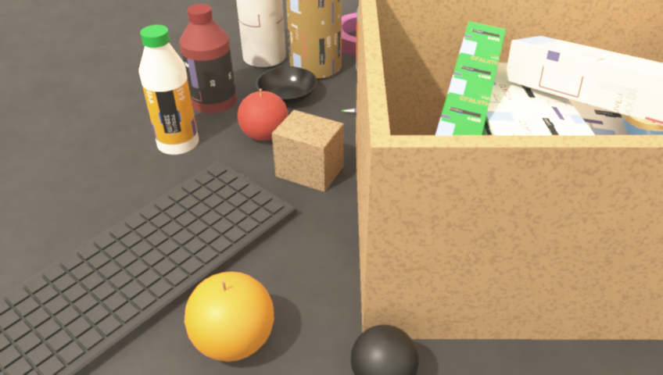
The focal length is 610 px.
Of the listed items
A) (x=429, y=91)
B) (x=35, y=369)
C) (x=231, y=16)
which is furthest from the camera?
(x=231, y=16)

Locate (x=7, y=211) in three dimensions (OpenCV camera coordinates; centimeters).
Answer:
(-36.7, 2.7, 68.7)

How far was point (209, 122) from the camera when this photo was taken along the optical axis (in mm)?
817

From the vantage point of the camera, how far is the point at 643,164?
418 mm

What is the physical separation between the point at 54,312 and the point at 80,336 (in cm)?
3.9

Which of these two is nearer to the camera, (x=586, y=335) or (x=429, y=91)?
(x=586, y=335)

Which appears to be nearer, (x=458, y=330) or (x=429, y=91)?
(x=458, y=330)

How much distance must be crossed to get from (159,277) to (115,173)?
8.01 inches

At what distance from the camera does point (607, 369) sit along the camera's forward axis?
529mm

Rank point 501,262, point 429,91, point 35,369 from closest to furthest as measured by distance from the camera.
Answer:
point 501,262, point 35,369, point 429,91

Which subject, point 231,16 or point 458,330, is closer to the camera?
point 458,330

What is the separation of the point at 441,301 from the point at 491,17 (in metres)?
0.321

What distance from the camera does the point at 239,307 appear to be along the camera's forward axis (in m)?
0.500

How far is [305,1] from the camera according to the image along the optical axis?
0.813 meters

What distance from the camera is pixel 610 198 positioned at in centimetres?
43.9

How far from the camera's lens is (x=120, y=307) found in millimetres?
566

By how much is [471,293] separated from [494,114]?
0.162 metres

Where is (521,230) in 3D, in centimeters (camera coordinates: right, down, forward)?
(14.5, 3.2, 46.1)

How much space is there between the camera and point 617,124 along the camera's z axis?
65.2 cm

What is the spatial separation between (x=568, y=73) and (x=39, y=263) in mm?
553

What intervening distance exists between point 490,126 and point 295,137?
9.19 inches

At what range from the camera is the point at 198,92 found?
0.813 meters

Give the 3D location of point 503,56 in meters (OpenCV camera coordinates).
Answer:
(0.193, -0.148, 0.683)
